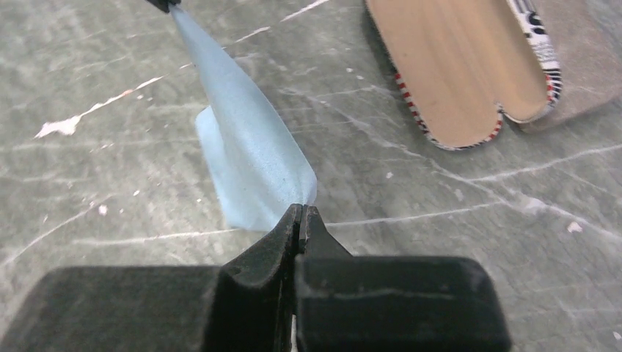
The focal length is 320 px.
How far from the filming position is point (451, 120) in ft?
0.818

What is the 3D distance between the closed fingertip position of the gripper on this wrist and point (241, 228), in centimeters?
10.9

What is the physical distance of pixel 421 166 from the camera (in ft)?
0.811

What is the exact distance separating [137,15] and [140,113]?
3.68 inches

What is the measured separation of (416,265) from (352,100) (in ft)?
0.777

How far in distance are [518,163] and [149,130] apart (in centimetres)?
29.6

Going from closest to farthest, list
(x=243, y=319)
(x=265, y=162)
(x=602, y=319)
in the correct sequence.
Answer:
(x=243, y=319) < (x=265, y=162) < (x=602, y=319)

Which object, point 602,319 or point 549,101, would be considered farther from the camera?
point 602,319

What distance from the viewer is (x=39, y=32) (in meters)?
0.282

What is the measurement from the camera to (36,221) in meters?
0.249

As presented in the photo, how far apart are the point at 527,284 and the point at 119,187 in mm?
319

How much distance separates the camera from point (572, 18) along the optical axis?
0.750ft

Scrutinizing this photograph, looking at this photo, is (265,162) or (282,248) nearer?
(282,248)

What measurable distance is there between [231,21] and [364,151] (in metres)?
0.163

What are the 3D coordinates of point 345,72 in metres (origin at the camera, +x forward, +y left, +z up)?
(0.264, -0.024, 0.085)

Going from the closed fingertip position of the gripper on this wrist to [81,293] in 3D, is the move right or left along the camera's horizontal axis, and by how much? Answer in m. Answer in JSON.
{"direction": "left", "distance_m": 0.018}

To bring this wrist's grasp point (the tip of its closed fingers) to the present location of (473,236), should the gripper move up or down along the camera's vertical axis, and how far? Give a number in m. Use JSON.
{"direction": "down", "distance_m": 0.028}

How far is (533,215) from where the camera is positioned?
23.7 centimetres

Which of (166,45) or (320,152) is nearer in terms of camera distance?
(320,152)

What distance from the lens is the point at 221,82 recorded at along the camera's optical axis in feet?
0.564

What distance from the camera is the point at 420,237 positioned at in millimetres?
237

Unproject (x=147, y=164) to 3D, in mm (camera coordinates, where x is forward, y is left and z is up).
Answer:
(255, 136, 8)

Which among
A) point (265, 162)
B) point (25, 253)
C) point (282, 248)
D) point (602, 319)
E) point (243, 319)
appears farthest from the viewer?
point (25, 253)

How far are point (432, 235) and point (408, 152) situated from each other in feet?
0.213

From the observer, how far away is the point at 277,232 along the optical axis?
105 millimetres

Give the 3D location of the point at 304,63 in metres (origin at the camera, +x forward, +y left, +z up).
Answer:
(0.267, 0.010, 0.093)

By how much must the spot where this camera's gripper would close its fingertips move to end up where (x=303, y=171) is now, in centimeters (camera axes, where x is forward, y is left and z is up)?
(1.9, 0.1, 2.0)
